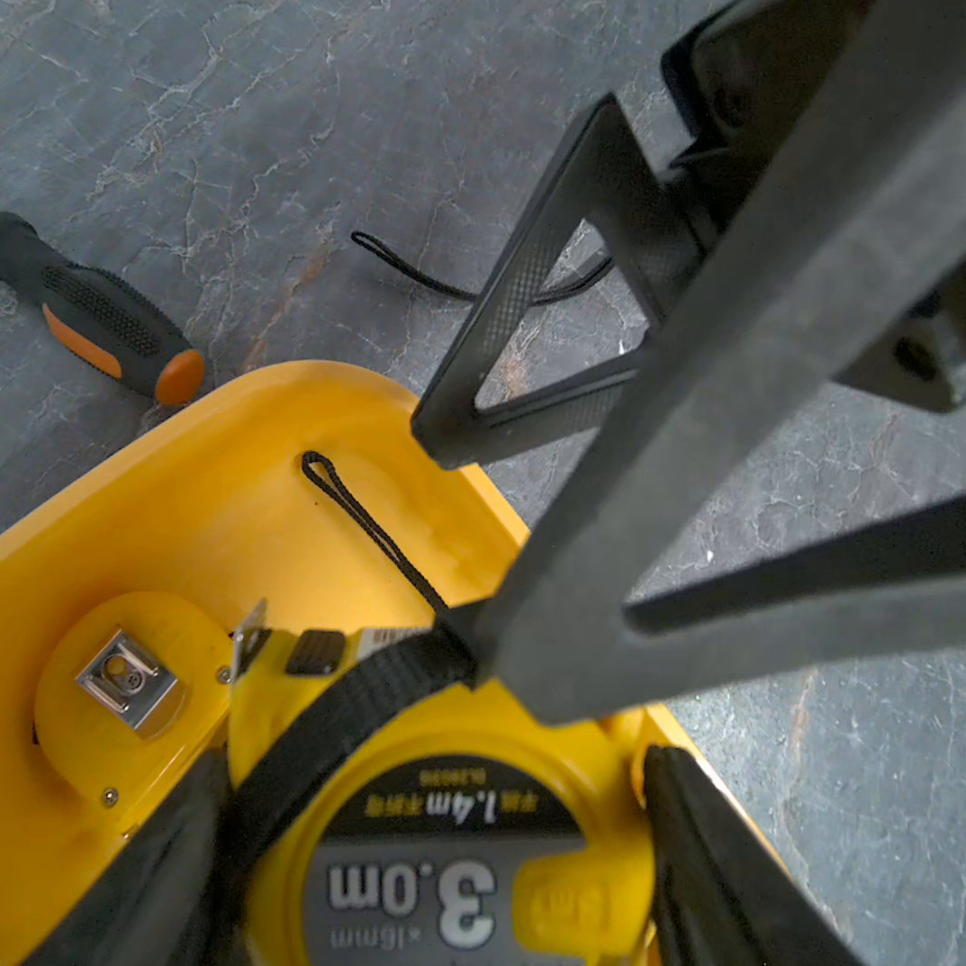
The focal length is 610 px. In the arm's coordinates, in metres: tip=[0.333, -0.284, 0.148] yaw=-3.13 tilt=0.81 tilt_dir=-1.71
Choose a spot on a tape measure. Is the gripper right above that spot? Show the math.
Tape measure: at (460, 875)
Going straight down, the gripper lands at: (437, 789)
Offset right in the image ≈ 0.000 m
Offset up in the image ≈ -0.006 m
Image right, in the arm's axes = (cos(yaw), sin(yaw)) = (cos(-3.13), sin(-3.13)) = (-1.000, -0.012)
Image up, in the arm's axes = (-sin(yaw), cos(yaw)) = (0.012, -1.000)
Move = offset right × image right + offset up × image up = 0.000 × (-1.000, -0.012) + (-0.006) × (0.012, -1.000) = (0.000, 0.006) m
Goal = tip + move = (0.333, -0.284) + (0.000, 0.006) = (0.333, -0.278) m
Distance to move = √(0.000² + 0.006²) = 0.006 m
Lined up (within 0.02 m)? 0.006 < 0.02, so yes
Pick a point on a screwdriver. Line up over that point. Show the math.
Screwdriver: at (100, 316)
Going straight down, the gripper lands at: (437, 789)
Offset right in the image ≈ -0.105 m
Offset up in the image ≈ 0.128 m
Image right, in the arm's axes = (cos(yaw), sin(yaw)) = (cos(-3.13), sin(-3.13)) = (-1.000, -0.012)
Image up, in the arm's axes = (-sin(yaw), cos(yaw)) = (0.012, -1.000)
Move = offset right × image right + offset up × image up = -0.105 × (-1.000, -0.012) + 0.128 × (0.012, -1.000) = (0.107, -0.127) m
Goal = tip + move = (0.333, -0.284) + (0.107, -0.127) = (0.440, -0.411) m
Distance to move = √(0.107² + (-0.127)²) = 0.166 m
Lined up to begin with (within 0.02 m)? 0.166 ≥ 0.02, so no
